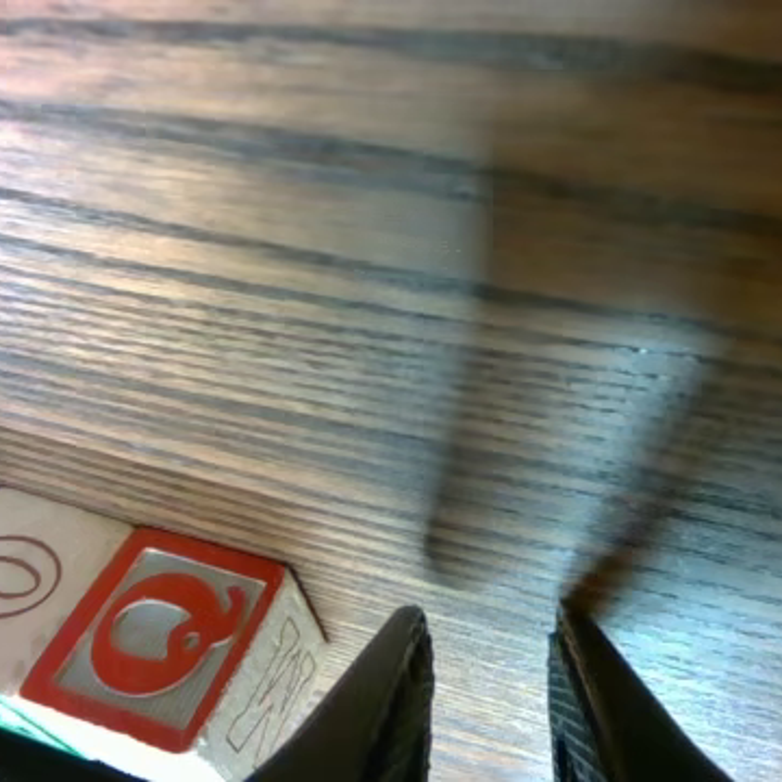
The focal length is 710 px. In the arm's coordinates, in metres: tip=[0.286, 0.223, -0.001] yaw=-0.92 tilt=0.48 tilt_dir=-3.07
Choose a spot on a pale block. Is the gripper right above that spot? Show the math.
Pale block: pixel (177, 670)
Going straight down, the gripper lands at: (498, 603)
Offset right in the picture ≈ -0.042 m
Offset up in the picture ≈ -0.008 m
Picture right, in the arm's axes = (cos(yaw), sin(yaw)) = (cos(-0.92), sin(-0.92)) = (0.606, -0.796)
Picture up, in the arm's axes = (-sin(yaw), cos(yaw)) = (0.796, 0.606)
Move = offset right × picture right + offset up × picture up = -0.042 × (0.606, -0.796) + (-0.008) × (0.796, 0.606) = (-0.032, 0.029) m
Target = tip + move = (0.286, 0.223) + (-0.032, 0.029) = (0.254, 0.252) m
Length of the move = √((-0.032)² + 0.029²) = 0.043 m
Lined up (within 0.02 m)? 0.043 ≥ 0.02, so no
